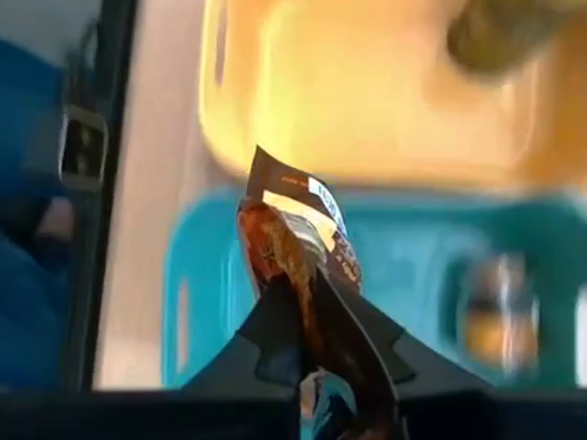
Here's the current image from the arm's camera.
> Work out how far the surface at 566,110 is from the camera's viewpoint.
approximately 266 millimetres
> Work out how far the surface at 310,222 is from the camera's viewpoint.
approximately 114 millimetres
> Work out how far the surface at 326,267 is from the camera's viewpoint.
approximately 102 millimetres
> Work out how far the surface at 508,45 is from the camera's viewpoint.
approximately 246 millimetres
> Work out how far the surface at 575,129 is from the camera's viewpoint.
approximately 258 millimetres
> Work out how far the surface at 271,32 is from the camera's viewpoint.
approximately 296 millimetres
